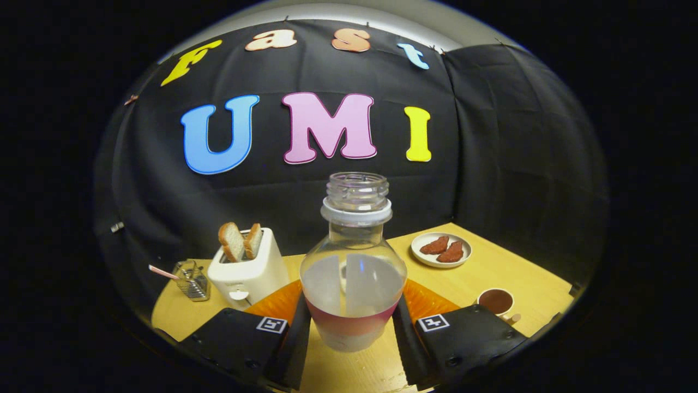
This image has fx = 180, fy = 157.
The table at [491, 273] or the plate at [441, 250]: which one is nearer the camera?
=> Should be the table.
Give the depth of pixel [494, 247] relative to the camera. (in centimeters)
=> Pixel [494, 247] sits about 47 cm away.
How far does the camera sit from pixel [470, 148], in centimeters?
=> Estimated at 84 cm.
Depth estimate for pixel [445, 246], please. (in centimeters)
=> Approximately 50 cm.
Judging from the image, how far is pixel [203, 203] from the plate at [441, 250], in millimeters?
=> About 803 mm.
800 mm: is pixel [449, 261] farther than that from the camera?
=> No.
